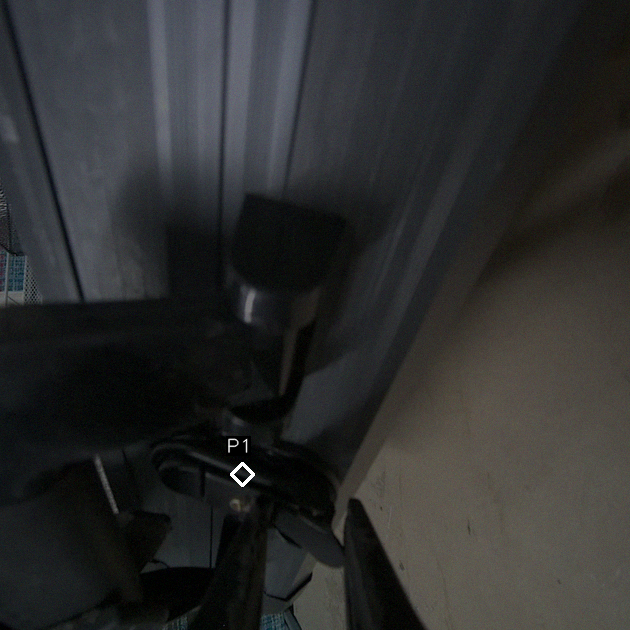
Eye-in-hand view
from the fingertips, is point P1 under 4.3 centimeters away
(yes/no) yes
